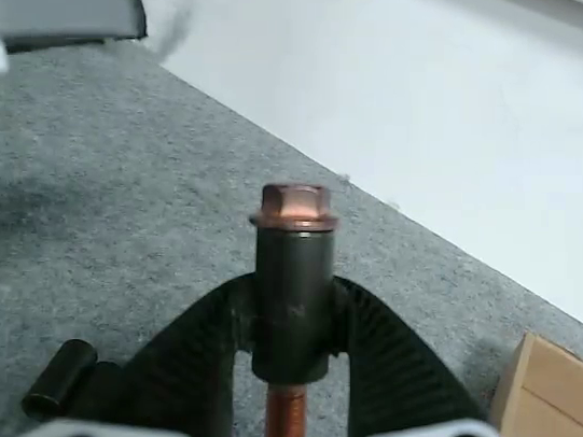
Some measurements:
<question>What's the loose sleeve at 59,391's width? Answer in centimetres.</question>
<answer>Somewhere near 1.7 centimeters.</answer>
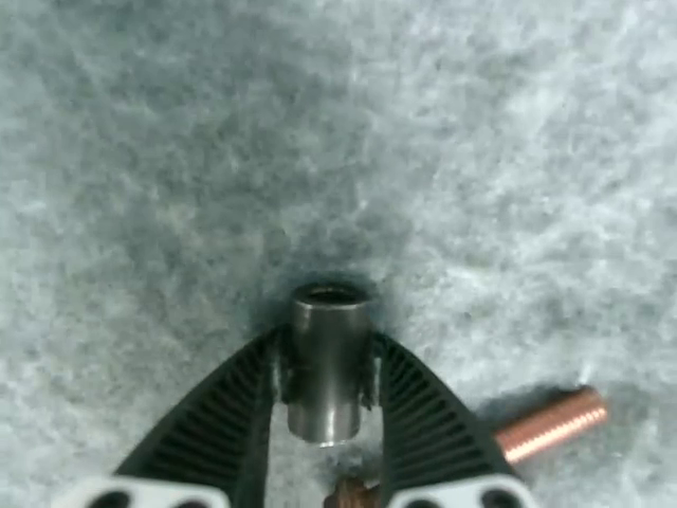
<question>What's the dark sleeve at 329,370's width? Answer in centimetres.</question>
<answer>Somewhere near 2.4 centimeters.</answer>
